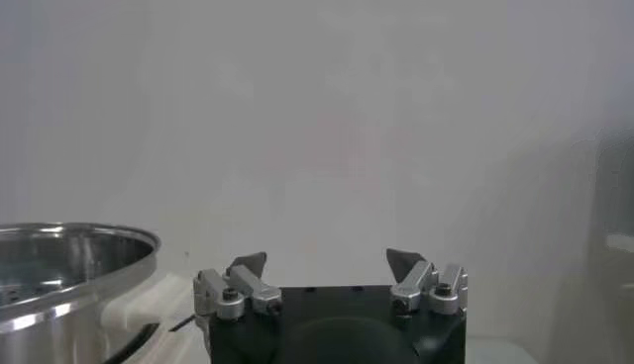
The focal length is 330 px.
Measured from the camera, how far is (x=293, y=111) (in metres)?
0.547

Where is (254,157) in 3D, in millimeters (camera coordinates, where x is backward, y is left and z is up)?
(-562, 112, 52)

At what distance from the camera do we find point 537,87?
0.503 meters

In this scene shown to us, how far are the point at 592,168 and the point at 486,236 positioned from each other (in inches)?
7.61

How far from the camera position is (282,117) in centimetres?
54.9

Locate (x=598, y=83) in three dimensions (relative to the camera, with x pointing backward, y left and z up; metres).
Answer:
(-0.495, -0.429, 0.160)

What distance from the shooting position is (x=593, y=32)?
1.595 ft

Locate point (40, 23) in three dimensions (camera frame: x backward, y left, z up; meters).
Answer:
(-0.570, 0.492, 0.290)

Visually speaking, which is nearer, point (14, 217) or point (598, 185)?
point (598, 185)

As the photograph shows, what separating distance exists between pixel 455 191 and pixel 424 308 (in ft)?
1.380

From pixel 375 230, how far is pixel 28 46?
0.698m

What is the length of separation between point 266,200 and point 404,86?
0.975 ft

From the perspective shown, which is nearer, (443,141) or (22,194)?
(443,141)

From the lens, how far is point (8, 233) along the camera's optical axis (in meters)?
0.394

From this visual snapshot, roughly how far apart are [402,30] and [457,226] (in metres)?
0.328

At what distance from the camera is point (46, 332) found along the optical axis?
0.211 metres

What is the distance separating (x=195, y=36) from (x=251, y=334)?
549 millimetres

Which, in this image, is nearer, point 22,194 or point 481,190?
point 481,190

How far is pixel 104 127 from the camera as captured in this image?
583 millimetres

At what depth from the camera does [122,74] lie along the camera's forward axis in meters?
0.566

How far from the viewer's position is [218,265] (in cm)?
59.4
